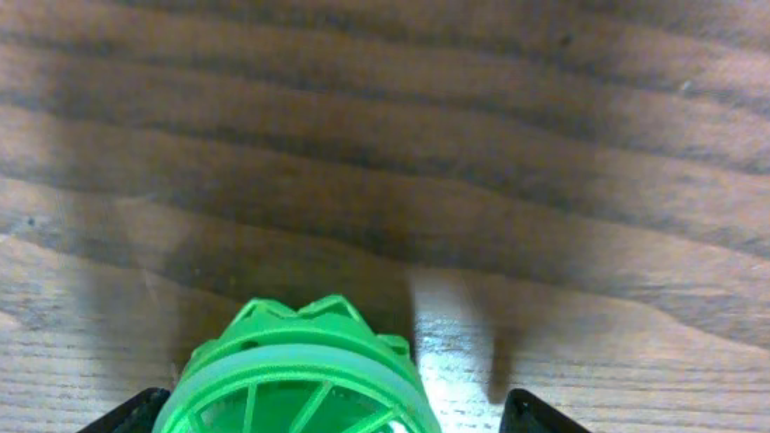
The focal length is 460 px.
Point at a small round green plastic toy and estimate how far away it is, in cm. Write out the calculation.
Position in the image: (299, 425)
Edges: (169, 400), (425, 400)
Span in the image = 425 − 169 = 256 px
True span ≈ 4.2 cm
Distance = focal length × true span ÷ span in the image = 460 × 4.2 ÷ 256 = 7.5 cm
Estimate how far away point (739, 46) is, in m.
0.076
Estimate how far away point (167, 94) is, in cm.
7.8
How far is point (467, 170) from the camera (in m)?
0.083
